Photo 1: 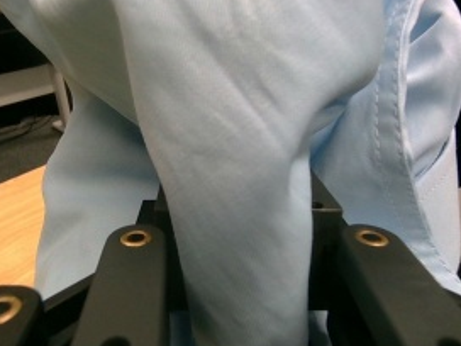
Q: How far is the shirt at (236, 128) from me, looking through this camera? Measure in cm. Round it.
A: 6 centimetres
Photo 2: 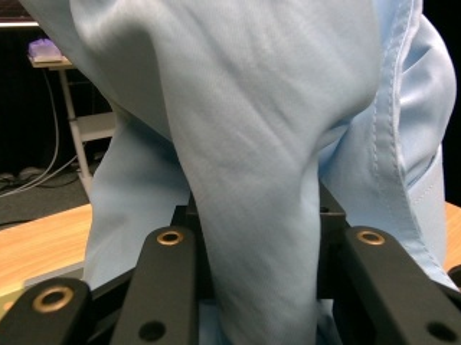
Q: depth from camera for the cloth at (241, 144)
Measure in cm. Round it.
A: 7 centimetres
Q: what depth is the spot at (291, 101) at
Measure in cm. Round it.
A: 6 centimetres
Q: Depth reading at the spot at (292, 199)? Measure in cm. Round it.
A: 7 centimetres
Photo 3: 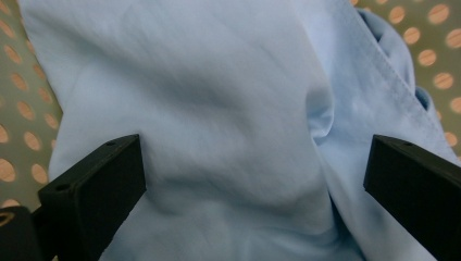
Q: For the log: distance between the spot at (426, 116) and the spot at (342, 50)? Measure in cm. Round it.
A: 6 centimetres
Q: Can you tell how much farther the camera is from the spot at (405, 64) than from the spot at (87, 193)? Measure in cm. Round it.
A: 6 centimetres
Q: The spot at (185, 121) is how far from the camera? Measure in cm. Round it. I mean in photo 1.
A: 6 centimetres
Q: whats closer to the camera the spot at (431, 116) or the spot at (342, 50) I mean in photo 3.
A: the spot at (431, 116)
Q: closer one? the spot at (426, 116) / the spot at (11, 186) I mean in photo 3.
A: the spot at (11, 186)
